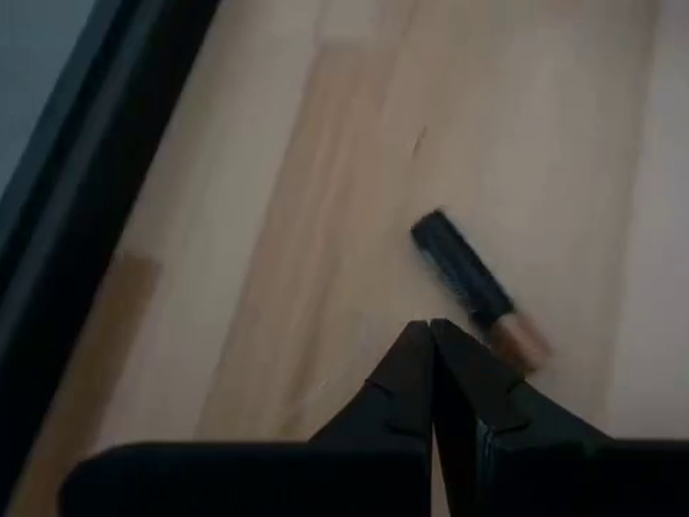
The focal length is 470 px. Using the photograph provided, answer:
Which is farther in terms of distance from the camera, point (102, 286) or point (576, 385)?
point (102, 286)

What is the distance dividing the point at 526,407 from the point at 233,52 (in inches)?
5.15

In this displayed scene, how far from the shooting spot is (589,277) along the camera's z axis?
0.346 ft

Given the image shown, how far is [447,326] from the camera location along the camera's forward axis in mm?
99

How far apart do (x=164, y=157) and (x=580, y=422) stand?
127mm

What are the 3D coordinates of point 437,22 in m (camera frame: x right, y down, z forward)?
(0.027, -0.068, 0.133)

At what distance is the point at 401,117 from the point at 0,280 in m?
0.11

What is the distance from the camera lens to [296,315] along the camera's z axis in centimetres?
11.8

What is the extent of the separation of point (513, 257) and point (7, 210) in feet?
0.42

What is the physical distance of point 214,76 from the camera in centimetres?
14.3

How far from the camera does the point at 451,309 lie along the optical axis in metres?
0.11

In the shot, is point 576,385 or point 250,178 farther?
point 250,178

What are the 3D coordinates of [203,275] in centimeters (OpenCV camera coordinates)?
(-3.7, 0.4, 12.7)

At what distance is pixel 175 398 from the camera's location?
11.9cm

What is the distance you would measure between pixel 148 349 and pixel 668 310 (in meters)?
0.13

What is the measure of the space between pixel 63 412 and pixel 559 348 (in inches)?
4.92

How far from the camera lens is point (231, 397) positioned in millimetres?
116

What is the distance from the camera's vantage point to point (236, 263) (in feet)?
0.41

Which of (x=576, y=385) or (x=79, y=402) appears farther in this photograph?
(x=79, y=402)

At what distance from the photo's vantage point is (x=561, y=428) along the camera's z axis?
5.7 cm

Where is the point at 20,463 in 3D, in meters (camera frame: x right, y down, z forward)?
(-0.081, 0.052, 0.122)
